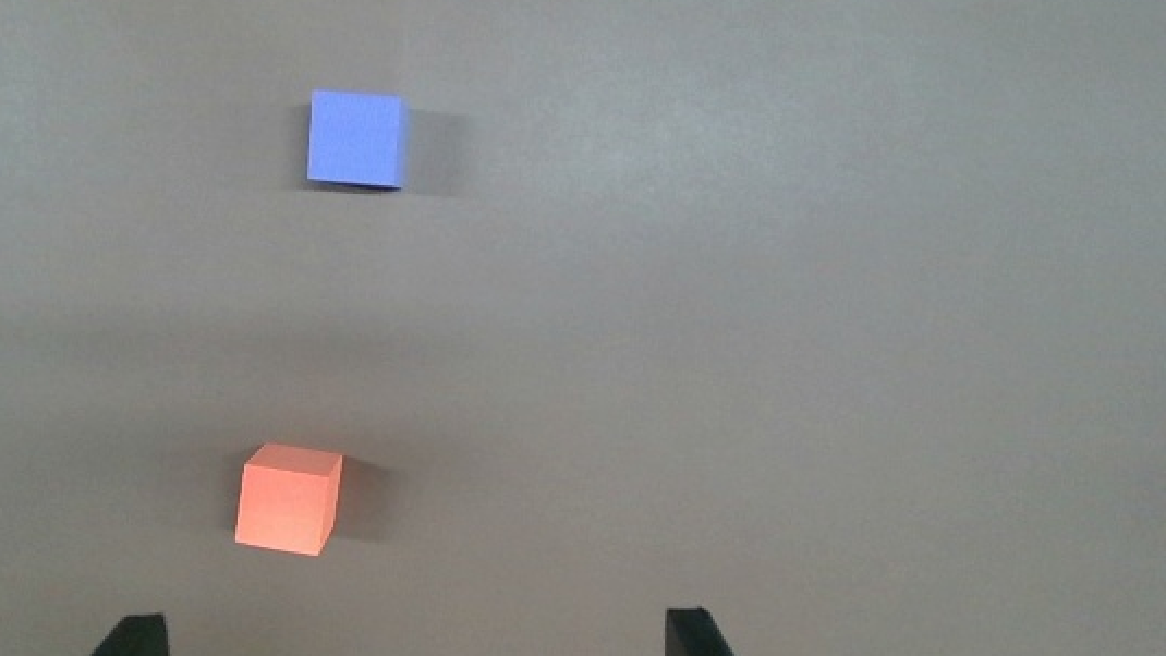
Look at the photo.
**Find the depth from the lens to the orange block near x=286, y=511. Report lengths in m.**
Approx. 0.609 meters.

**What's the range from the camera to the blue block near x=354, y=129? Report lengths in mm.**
Approx. 573 millimeters.

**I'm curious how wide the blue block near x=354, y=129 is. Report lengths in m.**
Approx. 0.062 meters.

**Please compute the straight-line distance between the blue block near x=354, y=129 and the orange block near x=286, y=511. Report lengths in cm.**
Approx. 27.5 centimeters.

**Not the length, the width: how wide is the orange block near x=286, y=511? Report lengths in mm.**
Approx. 67 millimeters.

